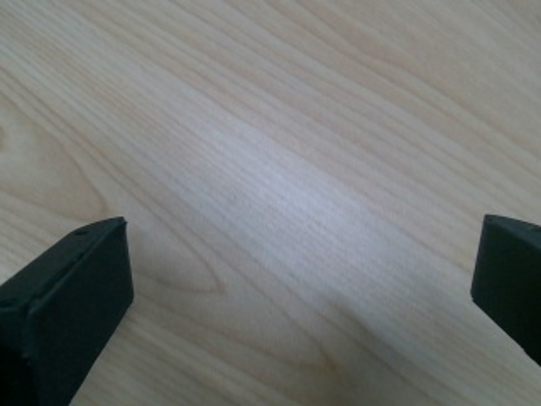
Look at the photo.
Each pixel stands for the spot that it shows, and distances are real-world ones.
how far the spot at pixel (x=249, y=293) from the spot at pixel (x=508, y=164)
5.1 inches.
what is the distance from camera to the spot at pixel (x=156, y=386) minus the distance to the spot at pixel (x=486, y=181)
-2.3 inches.
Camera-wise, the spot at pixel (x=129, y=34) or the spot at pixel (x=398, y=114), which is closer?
The spot at pixel (x=129, y=34).
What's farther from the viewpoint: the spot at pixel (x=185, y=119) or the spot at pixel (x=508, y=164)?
The spot at pixel (x=508, y=164).
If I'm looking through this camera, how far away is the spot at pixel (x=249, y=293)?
4.3 inches.
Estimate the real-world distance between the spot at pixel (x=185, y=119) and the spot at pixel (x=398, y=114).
3.4 inches.
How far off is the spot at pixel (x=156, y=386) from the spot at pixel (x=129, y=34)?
4.6 inches.
